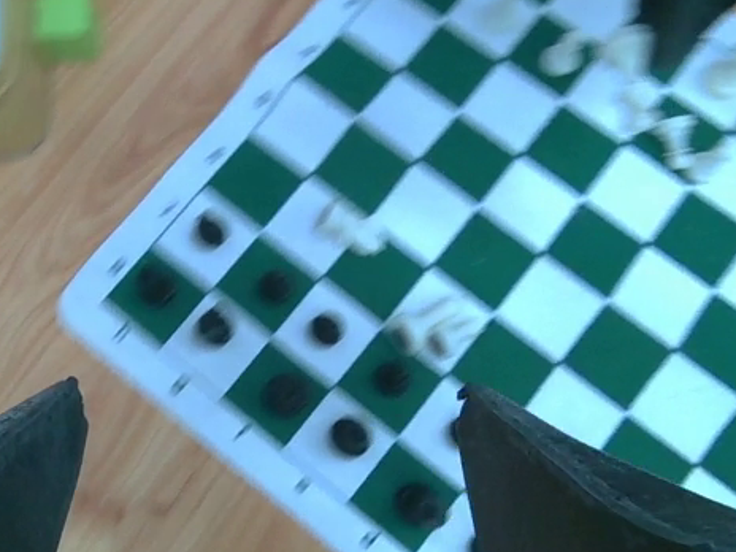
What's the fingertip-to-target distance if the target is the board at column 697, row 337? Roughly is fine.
Looks like 0.26 metres.
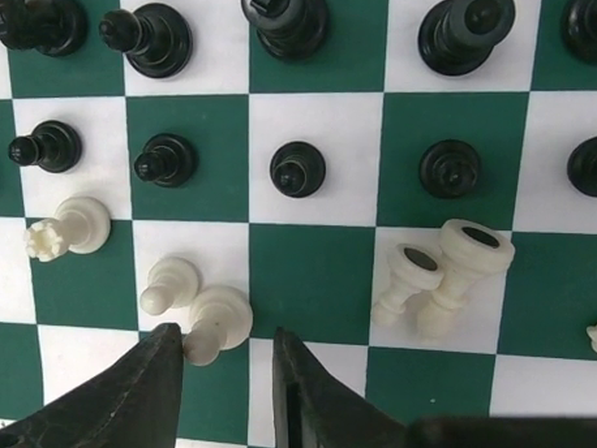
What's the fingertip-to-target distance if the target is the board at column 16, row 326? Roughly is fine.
Looks like 0.09 metres.
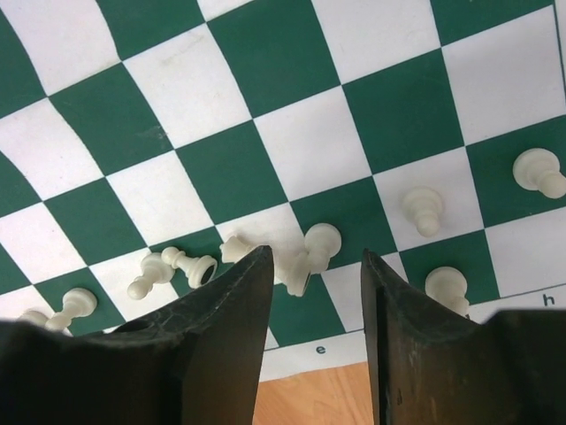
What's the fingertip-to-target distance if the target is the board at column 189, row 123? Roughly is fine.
Looks like 0.07 metres.
